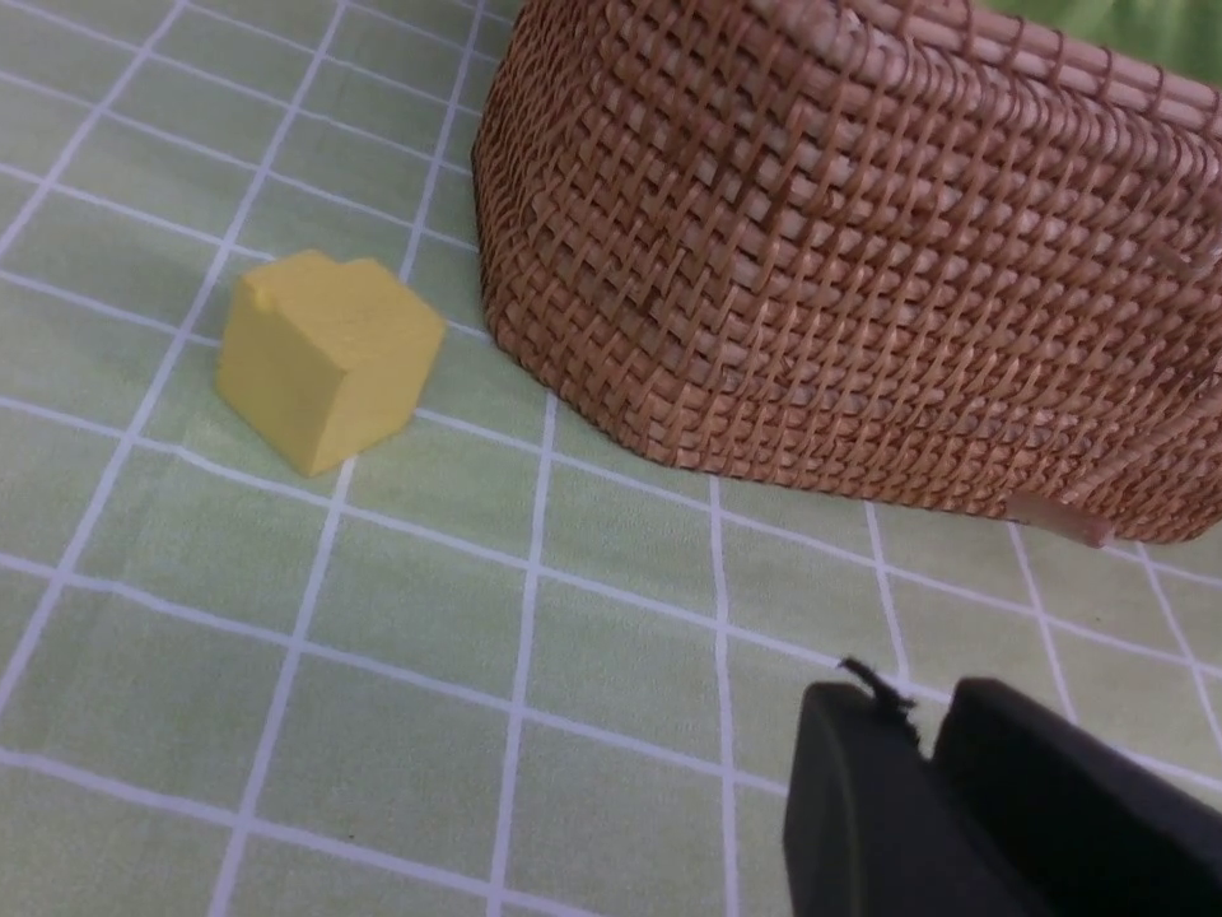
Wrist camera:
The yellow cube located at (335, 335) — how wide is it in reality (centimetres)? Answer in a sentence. I'd say 5.3 cm.
